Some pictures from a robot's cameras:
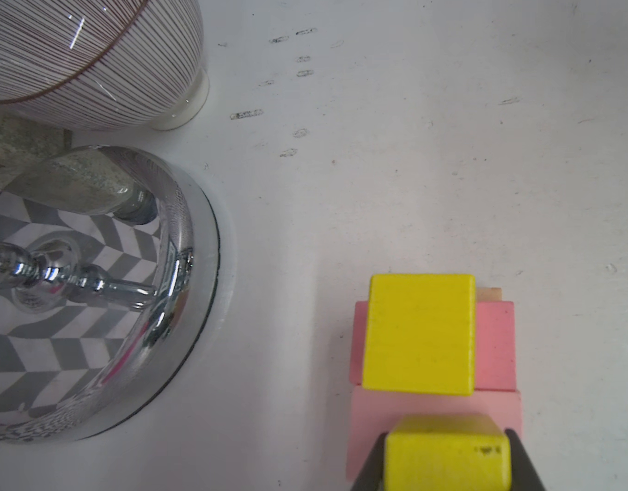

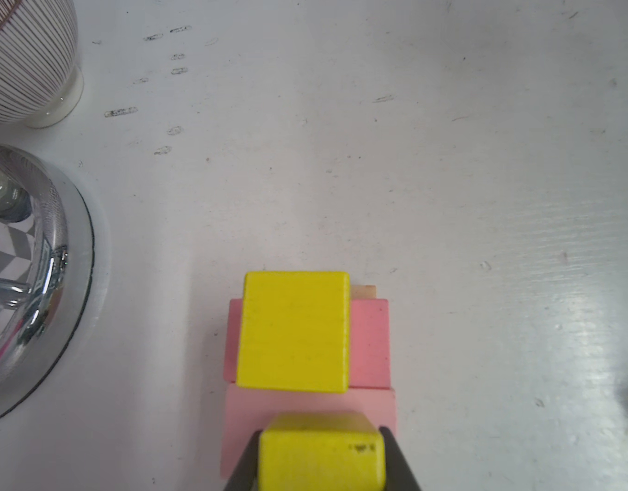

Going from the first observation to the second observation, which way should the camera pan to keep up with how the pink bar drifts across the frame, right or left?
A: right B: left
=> B: left
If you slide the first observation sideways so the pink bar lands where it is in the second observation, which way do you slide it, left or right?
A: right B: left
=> B: left
